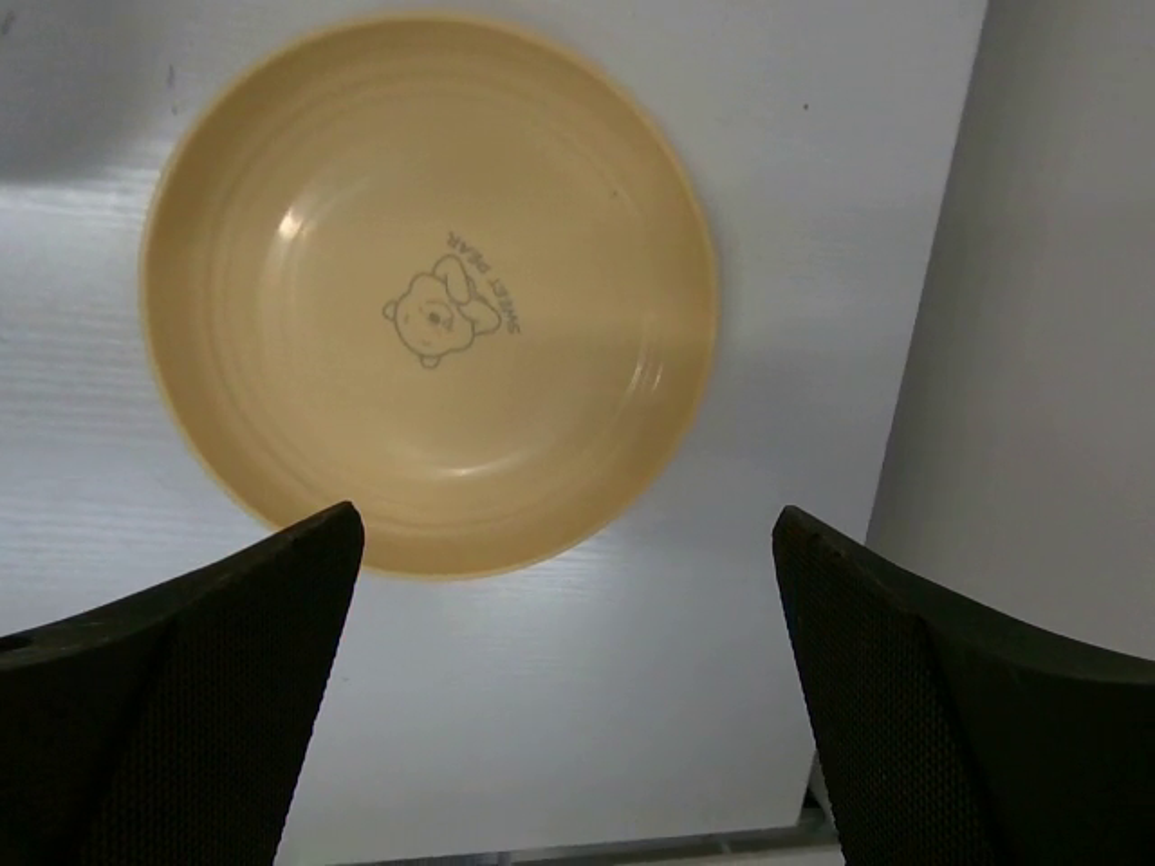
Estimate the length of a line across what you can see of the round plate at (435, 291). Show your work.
Real size: about 20.3 cm
Edges: (165, 178), (697, 404)
Apparent size = sqrt((697 - 165)^2 + (404 - 178)^2) = 578 px
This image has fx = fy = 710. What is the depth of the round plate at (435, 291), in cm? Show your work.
Distance = focal length * real size / apparent size = 710 * 20.3 / 578 = 24.9 cm
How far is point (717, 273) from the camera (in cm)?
27.4
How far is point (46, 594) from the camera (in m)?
0.269
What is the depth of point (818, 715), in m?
0.118
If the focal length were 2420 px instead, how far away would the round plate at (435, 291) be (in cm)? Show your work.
Distance = focal length * real size / apparent size = 2420 * 20.3 / 578 = 85.0 cm
